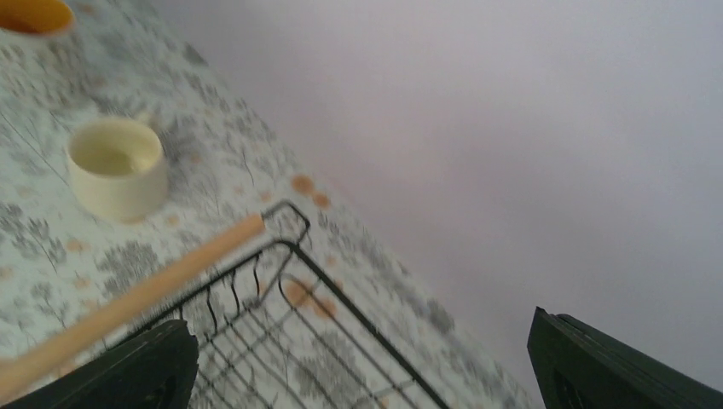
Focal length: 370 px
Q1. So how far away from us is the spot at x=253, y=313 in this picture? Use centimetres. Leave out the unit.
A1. 46.0

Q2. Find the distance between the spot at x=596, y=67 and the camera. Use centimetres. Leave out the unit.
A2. 31.0

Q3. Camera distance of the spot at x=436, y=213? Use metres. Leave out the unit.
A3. 0.502

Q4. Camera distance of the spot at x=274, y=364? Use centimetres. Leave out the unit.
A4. 43.9

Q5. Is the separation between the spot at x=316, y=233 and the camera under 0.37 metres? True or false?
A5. false

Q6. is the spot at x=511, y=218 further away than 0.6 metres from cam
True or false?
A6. false

